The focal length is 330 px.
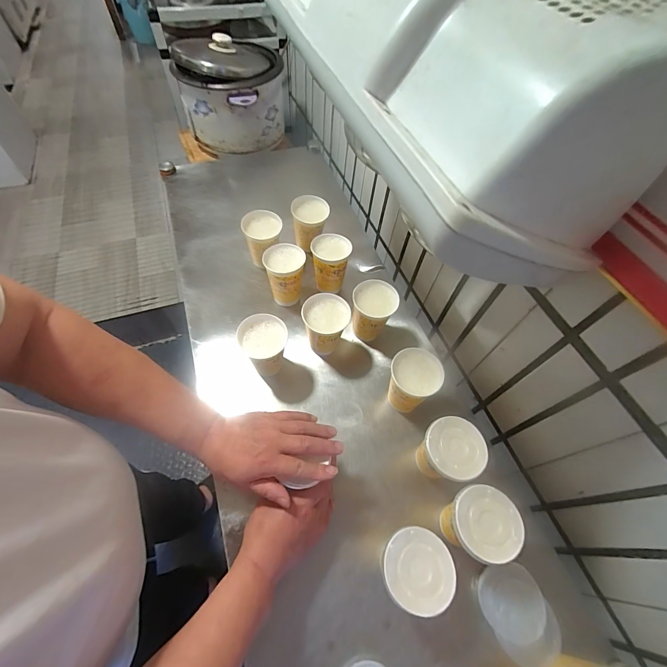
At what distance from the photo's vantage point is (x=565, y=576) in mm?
530

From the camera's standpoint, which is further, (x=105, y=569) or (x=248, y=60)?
(x=248, y=60)

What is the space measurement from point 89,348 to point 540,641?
24.06 inches

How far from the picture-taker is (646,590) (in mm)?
420

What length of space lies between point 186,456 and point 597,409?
1.237 metres

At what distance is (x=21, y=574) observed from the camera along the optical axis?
0.211m

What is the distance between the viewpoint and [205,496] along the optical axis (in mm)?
1088

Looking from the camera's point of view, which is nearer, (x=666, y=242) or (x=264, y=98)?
(x=666, y=242)

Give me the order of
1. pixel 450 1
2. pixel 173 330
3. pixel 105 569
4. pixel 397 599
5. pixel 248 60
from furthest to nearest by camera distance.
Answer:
pixel 173 330 > pixel 248 60 > pixel 397 599 > pixel 105 569 > pixel 450 1

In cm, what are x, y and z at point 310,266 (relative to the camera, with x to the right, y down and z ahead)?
(-5.0, -14.6, 72.5)

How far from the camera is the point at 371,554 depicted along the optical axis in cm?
47.5

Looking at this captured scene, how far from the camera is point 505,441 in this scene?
0.588 meters

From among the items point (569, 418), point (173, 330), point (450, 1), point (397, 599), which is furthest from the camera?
point (173, 330)

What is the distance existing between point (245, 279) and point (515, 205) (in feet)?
1.821

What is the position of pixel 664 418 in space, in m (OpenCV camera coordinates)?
(0.330, 0.084, 0.345)

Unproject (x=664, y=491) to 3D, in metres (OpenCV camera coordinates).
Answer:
(0.346, 0.165, 0.365)

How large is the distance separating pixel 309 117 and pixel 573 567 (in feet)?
4.186

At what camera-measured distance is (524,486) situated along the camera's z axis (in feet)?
1.890

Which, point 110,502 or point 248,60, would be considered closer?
point 110,502

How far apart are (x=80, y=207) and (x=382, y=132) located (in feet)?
5.889

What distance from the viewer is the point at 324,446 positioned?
411 mm

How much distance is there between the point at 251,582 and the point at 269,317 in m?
0.335

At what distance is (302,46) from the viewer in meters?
0.342
